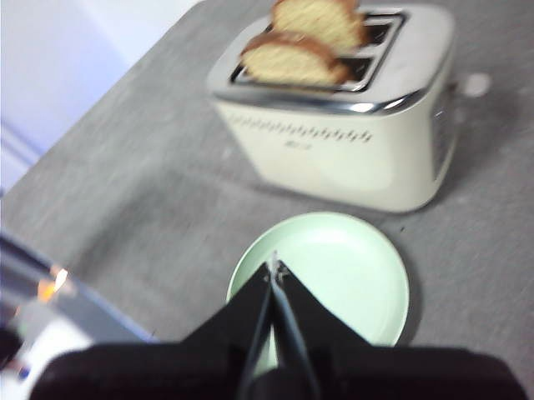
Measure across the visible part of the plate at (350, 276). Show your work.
Real size ≈ 19.1 cm
Opposite edges: (249, 247), (409, 293)
Size in pixels = √((409 − 249)² + (293 − 247)²) = 166 px
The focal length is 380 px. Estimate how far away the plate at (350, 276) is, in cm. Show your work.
Distance = focal length × real size ÷ size in pixels = 380 × 19.1 ÷ 166 = 43.7 cm
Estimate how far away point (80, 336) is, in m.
0.51
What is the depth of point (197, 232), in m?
0.55
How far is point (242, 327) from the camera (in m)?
0.09
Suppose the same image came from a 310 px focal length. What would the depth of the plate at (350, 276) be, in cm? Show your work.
Distance = focal length × real size ÷ size in pixels = 310 × 19.1 ÷ 166 = 35.7 cm
